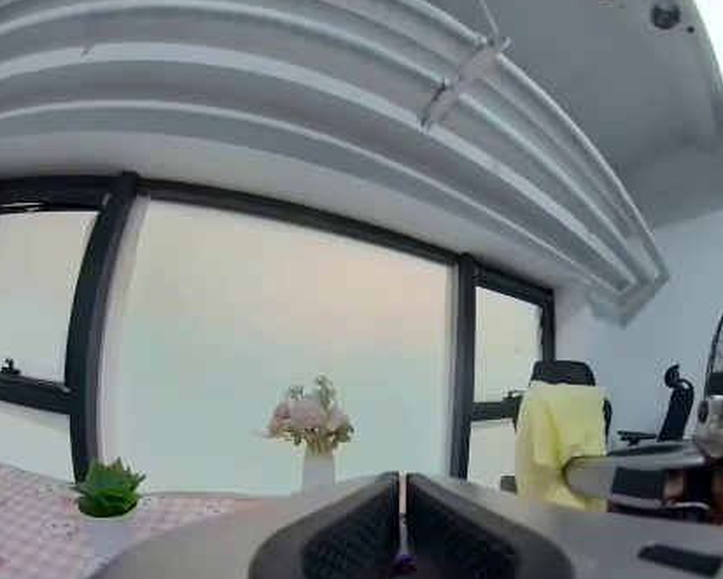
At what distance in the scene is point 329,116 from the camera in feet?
3.304

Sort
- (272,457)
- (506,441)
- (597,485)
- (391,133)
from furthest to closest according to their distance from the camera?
(506,441), (391,133), (272,457), (597,485)

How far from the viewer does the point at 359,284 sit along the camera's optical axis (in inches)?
50.81

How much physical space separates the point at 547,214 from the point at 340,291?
1.266 meters

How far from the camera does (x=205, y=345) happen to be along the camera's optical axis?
979 millimetres

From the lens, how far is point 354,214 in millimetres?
1262

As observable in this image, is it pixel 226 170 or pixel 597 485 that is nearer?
pixel 597 485

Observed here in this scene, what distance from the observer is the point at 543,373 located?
3.553 ft

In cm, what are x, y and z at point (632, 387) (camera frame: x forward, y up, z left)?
(154.5, -78.5, -247.5)

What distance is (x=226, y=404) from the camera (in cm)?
93.8

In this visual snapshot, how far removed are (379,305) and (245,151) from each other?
856 mm

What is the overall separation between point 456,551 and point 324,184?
1141 millimetres

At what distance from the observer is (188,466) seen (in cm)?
81.0

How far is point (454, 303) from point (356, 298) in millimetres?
578

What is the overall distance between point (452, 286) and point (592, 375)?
2.987ft

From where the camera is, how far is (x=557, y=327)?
1.670 metres

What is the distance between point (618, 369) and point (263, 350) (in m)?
2.851

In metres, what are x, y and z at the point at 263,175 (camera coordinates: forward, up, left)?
(1.030, 0.455, 0.389)

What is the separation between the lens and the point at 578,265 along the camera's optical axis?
1.581m

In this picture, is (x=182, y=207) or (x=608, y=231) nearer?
(x=182, y=207)

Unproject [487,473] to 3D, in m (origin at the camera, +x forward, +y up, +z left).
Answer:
(1.200, -1.080, -0.736)

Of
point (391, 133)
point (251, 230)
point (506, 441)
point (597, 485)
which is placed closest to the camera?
point (597, 485)
